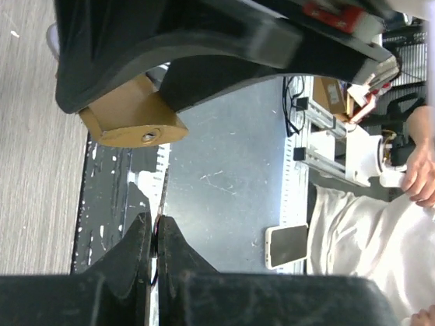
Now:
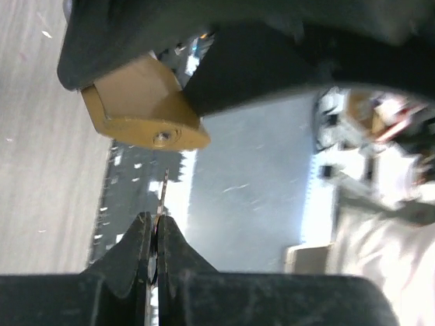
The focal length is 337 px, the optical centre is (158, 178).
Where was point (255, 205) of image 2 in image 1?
[233, 190]
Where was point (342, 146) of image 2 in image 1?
[314, 128]
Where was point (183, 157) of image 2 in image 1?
[159, 147]
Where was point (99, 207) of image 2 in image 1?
[80, 200]
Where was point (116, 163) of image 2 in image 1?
[93, 157]
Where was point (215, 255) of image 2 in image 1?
[195, 240]
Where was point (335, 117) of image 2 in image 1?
[306, 100]
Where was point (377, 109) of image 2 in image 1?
[349, 91]
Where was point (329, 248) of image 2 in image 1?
[307, 227]
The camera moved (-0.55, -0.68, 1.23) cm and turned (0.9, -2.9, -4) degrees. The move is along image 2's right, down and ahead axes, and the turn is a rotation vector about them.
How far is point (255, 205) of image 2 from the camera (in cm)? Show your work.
In image 1: (233, 190)
Lens distortion: small
Corrected for the turn = (233, 190) rotated by (-0.9, 2.9, 4) degrees = (250, 201)
Shift in x = 250 - 255 = -5 px, too small to triangulate
Depth by eye ~ 56.0 cm
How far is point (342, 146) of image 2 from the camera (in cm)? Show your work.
In image 1: (314, 128)
Lens distortion: small
Corrected for the turn = (314, 128) rotated by (-0.9, 2.9, 4) degrees = (338, 144)
Shift in x = 338 - 342 = -4 px, too small to triangulate
Depth by eye ~ 75.3 cm
